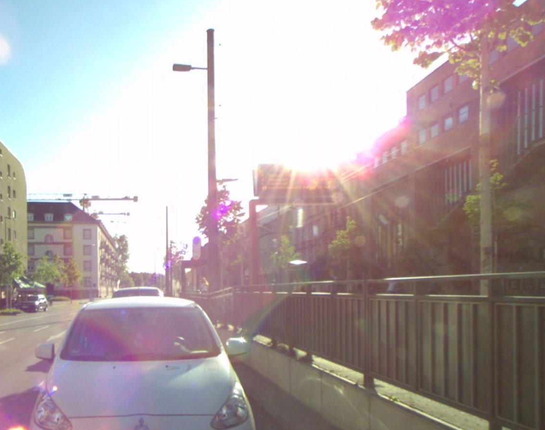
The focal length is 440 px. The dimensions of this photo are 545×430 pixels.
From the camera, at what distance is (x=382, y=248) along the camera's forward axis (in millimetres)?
52711

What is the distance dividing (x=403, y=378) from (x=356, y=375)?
2.42 feet

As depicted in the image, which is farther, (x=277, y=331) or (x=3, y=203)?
(x=3, y=203)

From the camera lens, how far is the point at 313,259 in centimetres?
7482

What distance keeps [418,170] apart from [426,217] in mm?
4748

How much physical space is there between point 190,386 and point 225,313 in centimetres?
738

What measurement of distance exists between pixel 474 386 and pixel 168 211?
139 ft

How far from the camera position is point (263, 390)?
254 inches

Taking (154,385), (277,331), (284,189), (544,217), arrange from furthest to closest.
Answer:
(544,217), (284,189), (277,331), (154,385)

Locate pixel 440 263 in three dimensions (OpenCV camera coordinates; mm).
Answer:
(13574, 4569, 43923)

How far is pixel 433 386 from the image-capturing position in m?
3.30

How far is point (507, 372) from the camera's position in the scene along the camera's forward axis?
9.12 feet

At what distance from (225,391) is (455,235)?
50346 millimetres

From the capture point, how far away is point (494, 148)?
4900mm

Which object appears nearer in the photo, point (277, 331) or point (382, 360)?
point (382, 360)

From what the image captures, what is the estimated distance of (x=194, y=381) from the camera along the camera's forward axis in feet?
10.8

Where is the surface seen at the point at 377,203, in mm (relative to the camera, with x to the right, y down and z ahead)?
(11083, -876, 58428)

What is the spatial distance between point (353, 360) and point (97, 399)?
2529 millimetres

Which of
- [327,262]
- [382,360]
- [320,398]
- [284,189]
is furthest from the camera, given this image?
[327,262]

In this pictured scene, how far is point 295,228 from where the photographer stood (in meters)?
83.5

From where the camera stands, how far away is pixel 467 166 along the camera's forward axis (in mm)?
45864

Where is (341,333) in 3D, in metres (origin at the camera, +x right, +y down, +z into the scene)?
(0.64, 1.20, 4.69)

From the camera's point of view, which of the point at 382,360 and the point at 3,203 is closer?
the point at 382,360
